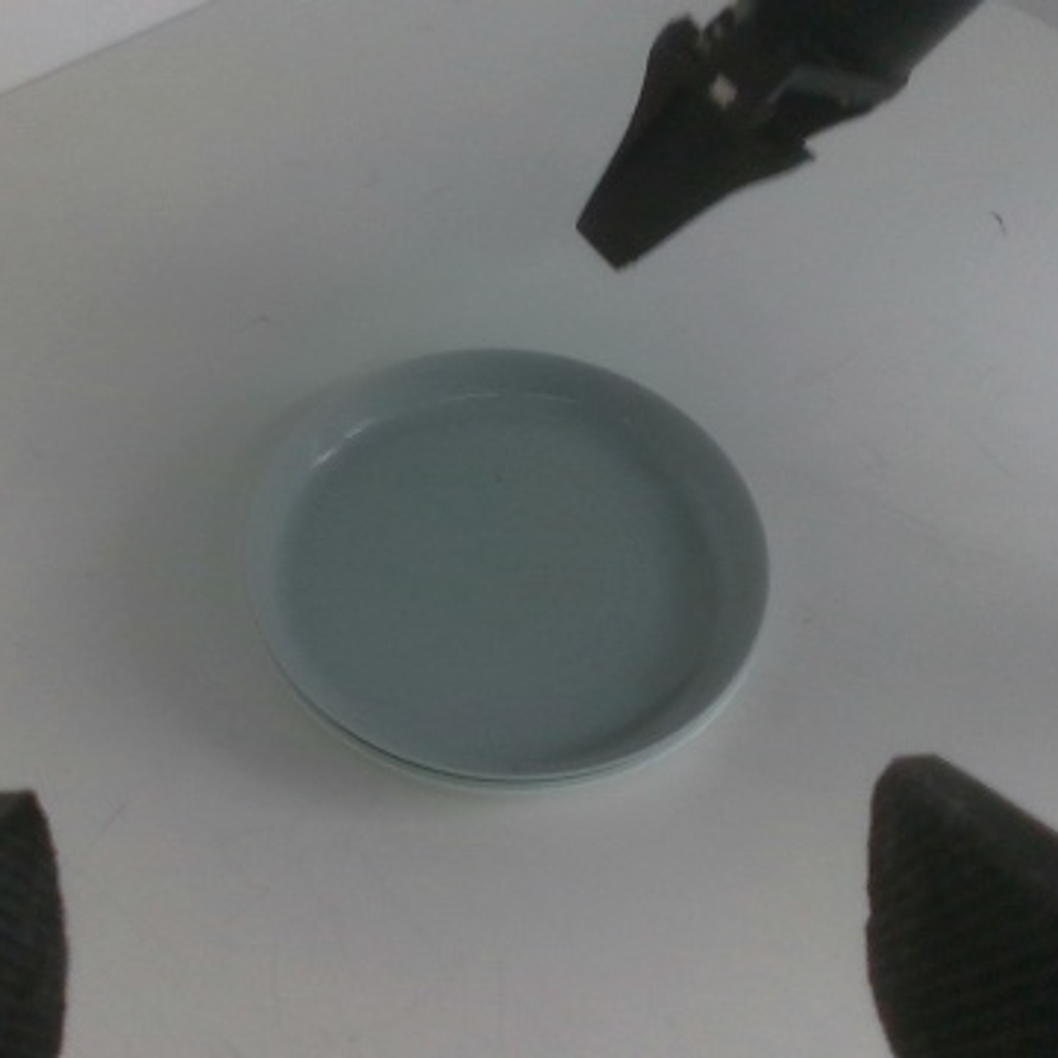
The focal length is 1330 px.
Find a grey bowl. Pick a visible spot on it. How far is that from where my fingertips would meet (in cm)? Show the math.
Where the fingertips would meet: pixel (478, 876), depth ≈ 11.9 cm
Grey bowl: pixel (509, 553), depth ≈ 48.6 cm
Ahead = object depth - fingertip depth = 48.6 - 11.9 = 36.7 cm
Right of the fingertips ≈ 2.4 cm
Down from the fingertips ≈ -2.2 cm
Straight-line distance = sqrt(ahead^2 + right^2 + down^2) = sqrt(36.7^2 + 2.4^2 + (-2.2)^2) = 36.8 cm
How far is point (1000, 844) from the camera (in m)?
0.097
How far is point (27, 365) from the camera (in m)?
0.570
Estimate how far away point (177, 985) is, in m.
0.404
